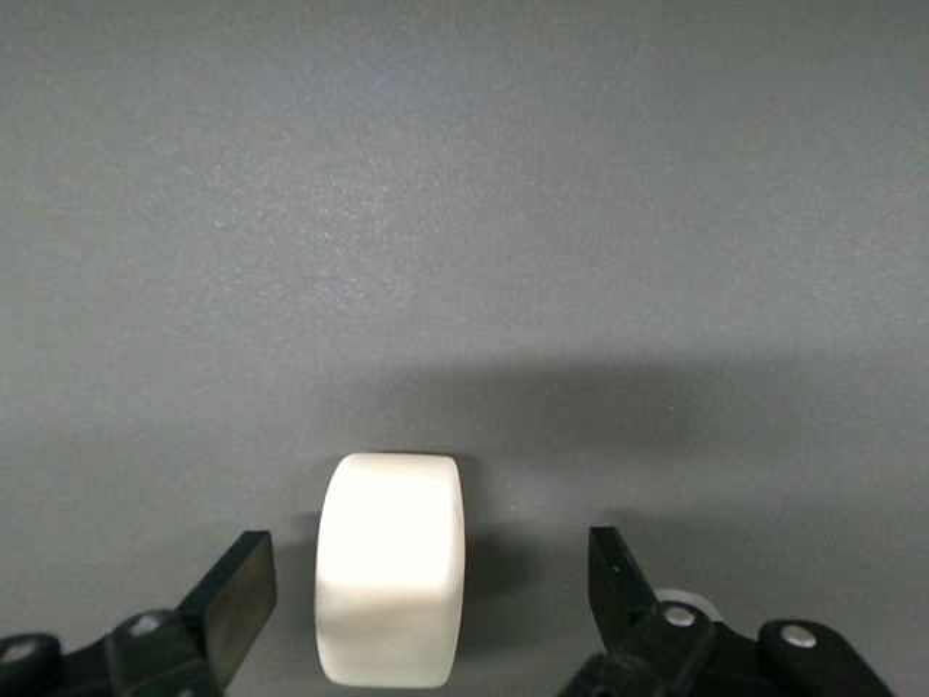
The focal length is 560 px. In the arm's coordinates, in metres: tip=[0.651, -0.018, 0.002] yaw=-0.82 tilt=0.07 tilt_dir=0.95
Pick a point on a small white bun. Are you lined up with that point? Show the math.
Small white bun: pixel (391, 567)
Spot straight below the gripper: (433, 567)
Error right in the image ≈ -0.007 m
Error up in the image ≈ 0.011 m
Image right, in the arm's axes = (cos(yaw), sin(yaw)) = (cos(-0.82), sin(-0.82)) = (0.682, -0.731)
Image up, in the arm's axes = (-sin(yaw), cos(yaw)) = (0.731, 0.682)
Move = error right × image right + error up × image up = -0.007 × (0.682, -0.731) + 0.011 × (0.731, 0.682) = (0.003, 0.013) m
Goal = tip + move = (0.651, -0.018) + (0.003, 0.013) = (0.654, -0.005) m
Length of the move = √(0.003² + 0.013²) = 0.013 m
Lined up (within 0.02 m)? 0.013 < 0.02, so yes
